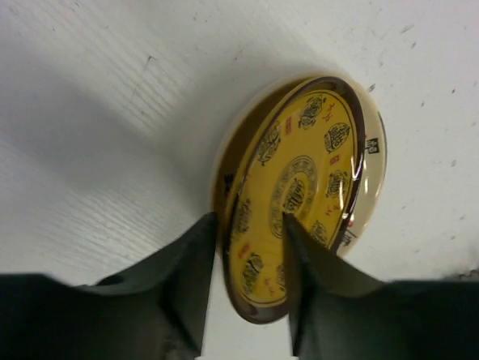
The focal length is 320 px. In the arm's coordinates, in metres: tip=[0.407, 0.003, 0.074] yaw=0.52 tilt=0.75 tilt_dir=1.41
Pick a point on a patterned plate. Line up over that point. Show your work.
Patterned plate: pixel (303, 197)
Going straight down, the gripper lands at: (228, 220)
Gap right in the image ≈ 0.066 m
Gap up in the image ≈ -0.004 m
Image right, in the arm's axes = (cos(yaw), sin(yaw)) = (cos(0.52), sin(0.52)) = (0.868, 0.497)
Image up, in the arm's axes = (-sin(yaw), cos(yaw)) = (-0.497, 0.868)
Move = gap right * image right + gap up * image up = 0.066 * (0.868, 0.497) + (-0.004) * (-0.497, 0.868) = (0.059, 0.029) m
Target = tip + move = (0.407, 0.003) + (0.059, 0.029) = (0.466, 0.032) m
Length of the move = sqrt(0.059^2 + 0.029^2) = 0.066 m
Lined up to begin with (within 0.02 m)? 0.066 >= 0.02, so no
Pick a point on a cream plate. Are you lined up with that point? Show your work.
Cream plate: pixel (374, 160)
Going straight down, the gripper lands at: (228, 220)
Gap right in the image ≈ 0.131 m
Gap up in the image ≈ 0.015 m
Image right, in the arm's axes = (cos(yaw), sin(yaw)) = (cos(0.52), sin(0.52)) = (0.868, 0.497)
Image up, in the arm's axes = (-sin(yaw), cos(yaw)) = (-0.497, 0.868)
Move = gap right * image right + gap up * image up = 0.131 * (0.868, 0.497) + 0.015 * (-0.497, 0.868) = (0.106, 0.078) m
Target = tip + move = (0.407, 0.003) + (0.106, 0.078) = (0.513, 0.081) m
Length of the move = sqrt(0.106^2 + 0.078^2) = 0.132 m
Lined up (within 0.02 m)? 0.132 >= 0.02, so no
